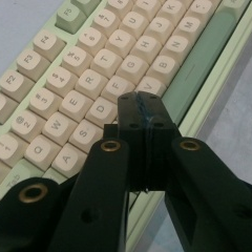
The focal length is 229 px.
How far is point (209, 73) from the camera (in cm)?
15.8
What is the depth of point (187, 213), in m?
0.07
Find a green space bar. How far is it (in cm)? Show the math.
Pixel: (195, 67)
Opposite edges: (188, 56), (211, 69)
Size in pixels = √((211 - 188)² + (69 - 56)²) = 26 px
Physical size ≈ 1.8 cm
Depth = focal length · physical size / size in pixels = 229 · 1.8 / 26 = 15.9 cm
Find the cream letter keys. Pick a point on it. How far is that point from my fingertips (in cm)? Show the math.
Where the fingertips would meet: at (135, 116), depth ≈ 10.8 cm
Cream letter keys: at (75, 105), depth ≈ 14.9 cm
Ahead = object depth - fingertip depth = 14.9 - 10.8 = 4.1 cm
Right of the fingertips ≈ -3.7 cm
Down from the fingertips ≈ -0.9 cm
Total distance = √(ahead² + right² + down²) = √(4.1² + (-3.7)² + (-0.9)²) = 5.6 cm
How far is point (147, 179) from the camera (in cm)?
8.8
